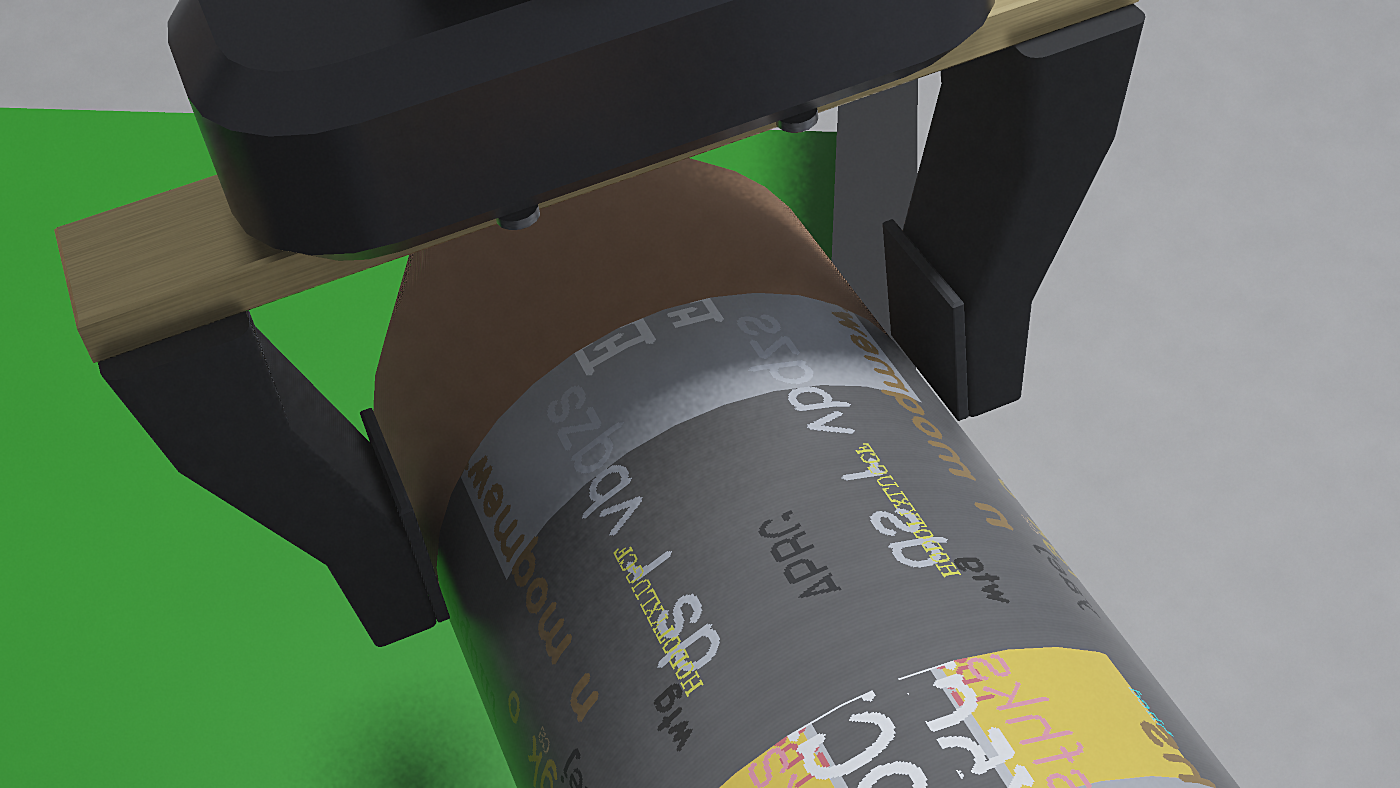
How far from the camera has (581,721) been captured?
211mm

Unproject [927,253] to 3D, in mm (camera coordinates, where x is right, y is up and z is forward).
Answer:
(32, 20, 257)

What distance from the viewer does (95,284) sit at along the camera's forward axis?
20.2 cm

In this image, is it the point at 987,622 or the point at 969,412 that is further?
the point at 969,412

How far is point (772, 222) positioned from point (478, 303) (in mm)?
45

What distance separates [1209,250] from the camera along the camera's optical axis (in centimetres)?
183.9

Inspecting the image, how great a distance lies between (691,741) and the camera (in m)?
0.197

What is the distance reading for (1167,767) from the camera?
0.621 ft

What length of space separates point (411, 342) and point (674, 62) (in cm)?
8.6

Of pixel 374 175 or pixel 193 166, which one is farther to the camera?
pixel 193 166

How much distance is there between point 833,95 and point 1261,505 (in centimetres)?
154.7

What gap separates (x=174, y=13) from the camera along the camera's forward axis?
0.201m

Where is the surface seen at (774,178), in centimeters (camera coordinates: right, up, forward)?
(2.9, 8.4, 71.4)

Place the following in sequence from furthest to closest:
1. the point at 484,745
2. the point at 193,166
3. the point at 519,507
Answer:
the point at 193,166 → the point at 484,745 → the point at 519,507

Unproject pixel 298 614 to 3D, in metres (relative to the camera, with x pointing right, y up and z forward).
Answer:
(-0.133, -0.073, 0.610)

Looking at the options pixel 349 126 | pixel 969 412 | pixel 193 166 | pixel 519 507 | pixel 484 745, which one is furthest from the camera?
pixel 193 166

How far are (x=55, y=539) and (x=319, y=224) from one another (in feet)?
1.577

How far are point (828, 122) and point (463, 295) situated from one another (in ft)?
5.678

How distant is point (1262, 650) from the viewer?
1.581 m

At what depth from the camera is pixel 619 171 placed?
0.201 m

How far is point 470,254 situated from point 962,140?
0.071 m

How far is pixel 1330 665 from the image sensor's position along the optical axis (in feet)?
5.154
